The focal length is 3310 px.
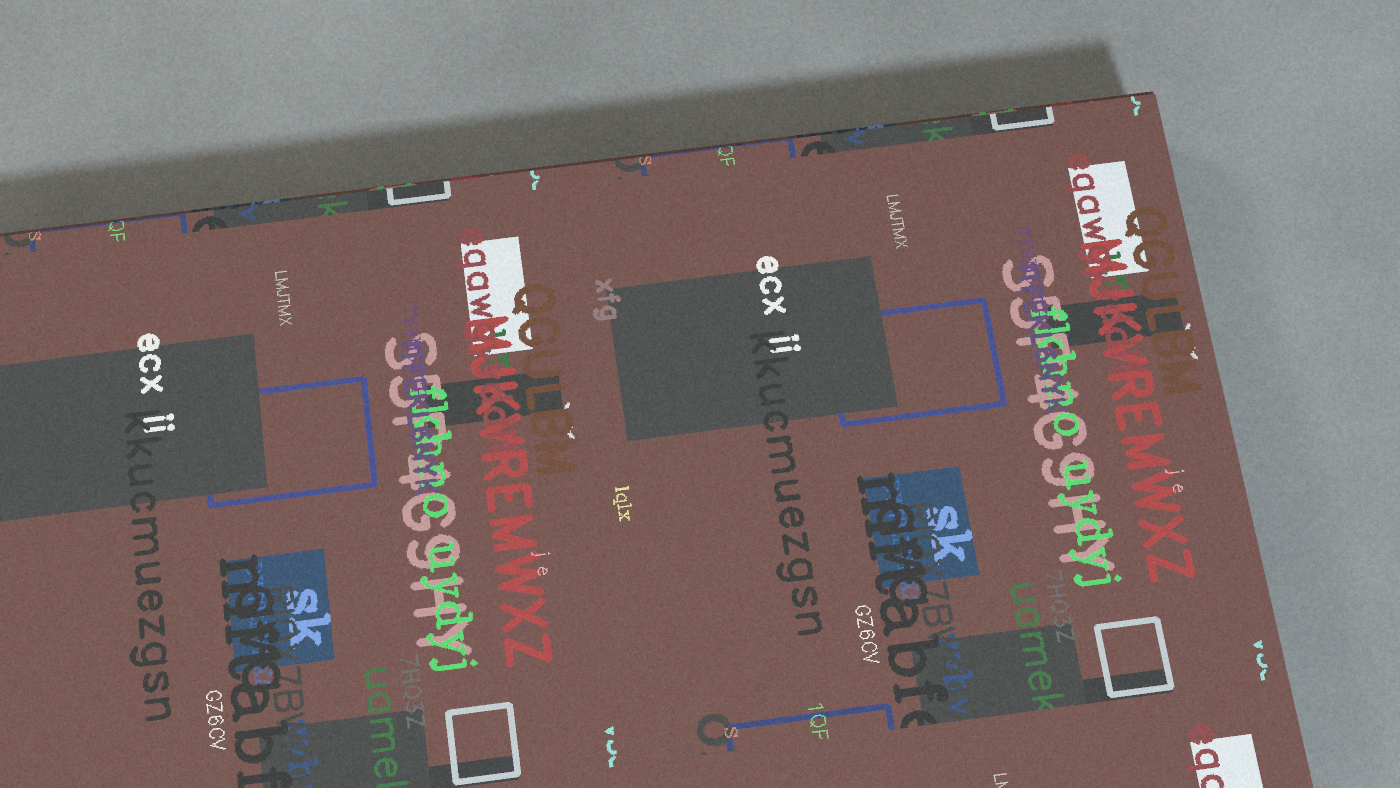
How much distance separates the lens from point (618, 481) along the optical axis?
0.437 meters

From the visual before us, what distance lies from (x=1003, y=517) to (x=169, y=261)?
11.9cm

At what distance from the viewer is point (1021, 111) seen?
461 millimetres

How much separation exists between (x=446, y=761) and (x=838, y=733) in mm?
50

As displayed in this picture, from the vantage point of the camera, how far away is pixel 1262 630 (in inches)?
16.83

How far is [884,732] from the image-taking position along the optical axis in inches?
16.61

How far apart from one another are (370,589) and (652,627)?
1.46 inches

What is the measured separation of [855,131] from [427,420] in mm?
73

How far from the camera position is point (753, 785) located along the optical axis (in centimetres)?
41.9

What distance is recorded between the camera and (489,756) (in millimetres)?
421

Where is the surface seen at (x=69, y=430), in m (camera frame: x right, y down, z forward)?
(-0.084, 0.005, 0.441)

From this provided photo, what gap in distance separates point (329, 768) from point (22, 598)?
47mm

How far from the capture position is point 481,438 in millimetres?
440

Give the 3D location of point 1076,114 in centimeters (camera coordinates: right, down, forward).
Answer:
(5.2, -3.9, 46.0)

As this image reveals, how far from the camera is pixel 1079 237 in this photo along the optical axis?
45.2 centimetres

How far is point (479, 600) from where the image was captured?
1.411 feet

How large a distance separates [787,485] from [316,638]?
65mm

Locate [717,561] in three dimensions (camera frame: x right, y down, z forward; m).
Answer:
(0.002, 0.022, 0.432)
